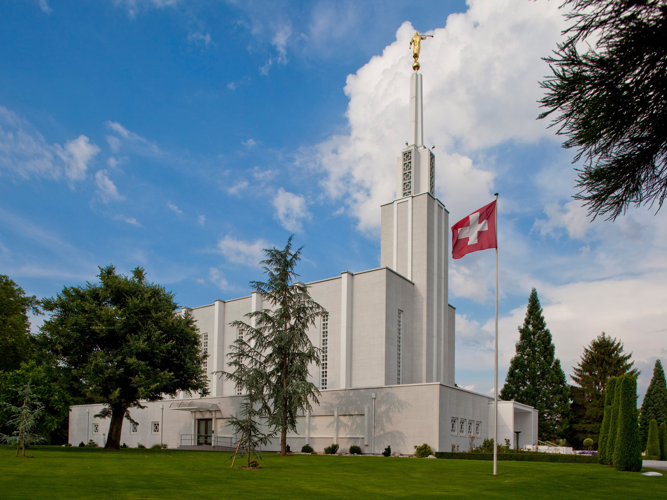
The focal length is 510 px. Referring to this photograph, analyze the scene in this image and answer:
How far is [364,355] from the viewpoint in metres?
41.3

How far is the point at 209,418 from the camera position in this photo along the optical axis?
45.7 meters

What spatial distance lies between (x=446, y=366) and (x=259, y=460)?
1024 inches

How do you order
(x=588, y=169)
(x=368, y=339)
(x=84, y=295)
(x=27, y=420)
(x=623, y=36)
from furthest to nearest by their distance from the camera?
(x=368, y=339) → (x=84, y=295) → (x=27, y=420) → (x=588, y=169) → (x=623, y=36)

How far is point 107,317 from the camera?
31761 millimetres

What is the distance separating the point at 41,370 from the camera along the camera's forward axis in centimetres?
3139

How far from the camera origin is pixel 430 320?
44.9 metres

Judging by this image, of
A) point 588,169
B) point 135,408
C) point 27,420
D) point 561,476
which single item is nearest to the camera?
point 588,169

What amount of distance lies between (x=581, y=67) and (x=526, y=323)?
184ft

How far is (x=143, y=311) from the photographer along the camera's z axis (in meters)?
33.9

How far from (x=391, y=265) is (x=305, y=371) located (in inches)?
710

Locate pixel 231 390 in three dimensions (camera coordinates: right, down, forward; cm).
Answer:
(-998, 1372, 4957)

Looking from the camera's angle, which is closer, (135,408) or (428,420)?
(428,420)

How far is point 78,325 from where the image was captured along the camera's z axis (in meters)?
32.0

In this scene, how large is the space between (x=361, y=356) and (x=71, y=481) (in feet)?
92.9

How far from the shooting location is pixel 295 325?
31.9 metres

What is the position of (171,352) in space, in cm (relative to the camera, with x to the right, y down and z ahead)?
(-1103, 699, 3450)

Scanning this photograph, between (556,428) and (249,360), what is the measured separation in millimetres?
33656

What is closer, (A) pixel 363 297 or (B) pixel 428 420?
(B) pixel 428 420

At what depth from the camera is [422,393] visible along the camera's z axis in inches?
1367

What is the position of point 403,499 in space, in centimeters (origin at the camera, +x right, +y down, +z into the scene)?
(189, 671, 1363)

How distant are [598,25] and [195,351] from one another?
3423 centimetres

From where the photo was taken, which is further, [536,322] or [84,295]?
[536,322]
